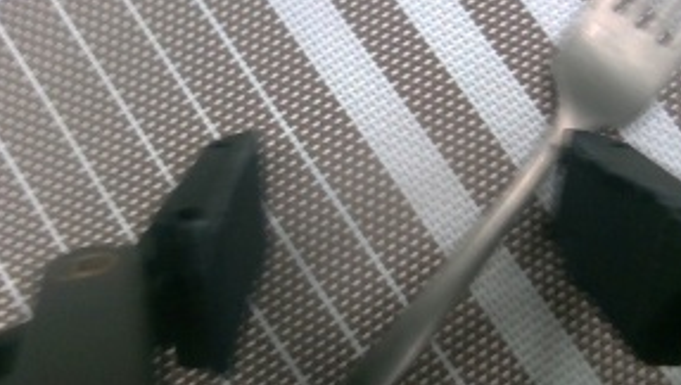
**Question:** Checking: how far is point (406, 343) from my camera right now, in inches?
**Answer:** 3.9

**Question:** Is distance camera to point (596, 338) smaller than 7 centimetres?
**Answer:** no

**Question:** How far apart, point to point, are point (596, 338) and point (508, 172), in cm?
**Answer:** 3.8

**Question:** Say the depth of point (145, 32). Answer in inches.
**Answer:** 4.4

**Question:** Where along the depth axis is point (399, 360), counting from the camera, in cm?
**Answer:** 9.8

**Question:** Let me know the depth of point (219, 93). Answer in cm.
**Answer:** 11.0

